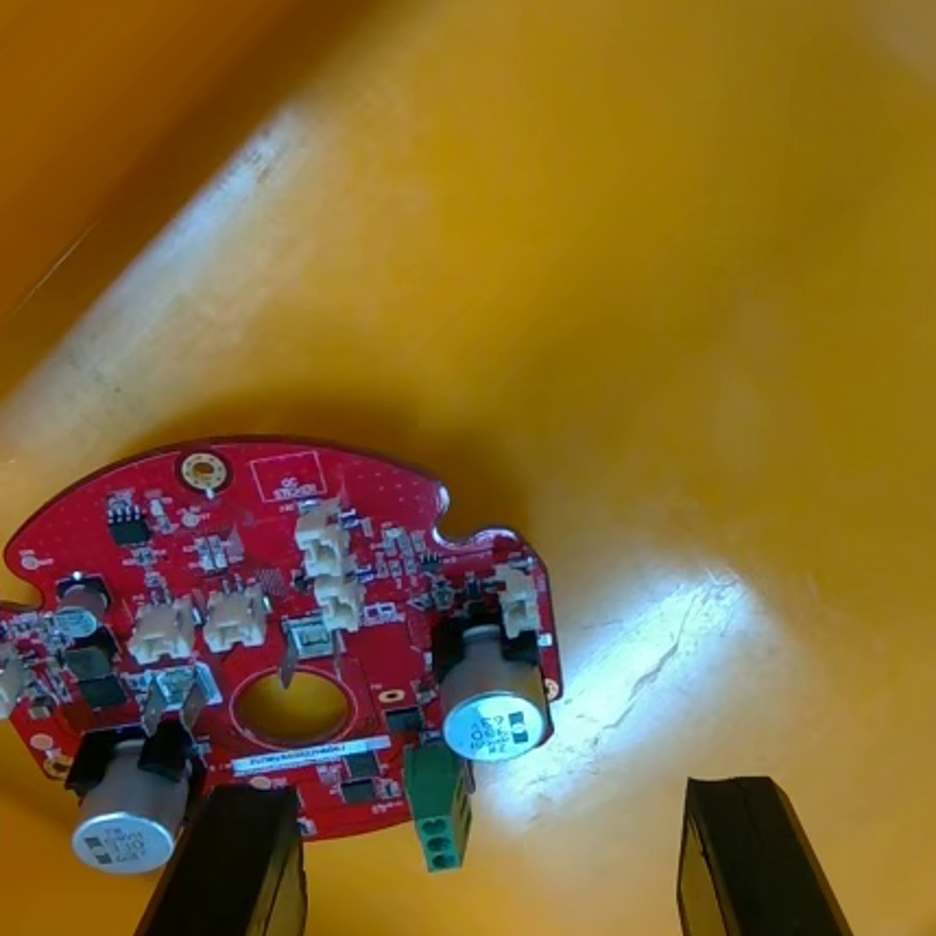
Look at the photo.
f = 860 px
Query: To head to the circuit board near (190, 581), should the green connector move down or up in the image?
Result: up
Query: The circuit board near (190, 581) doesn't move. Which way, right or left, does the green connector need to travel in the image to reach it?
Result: left
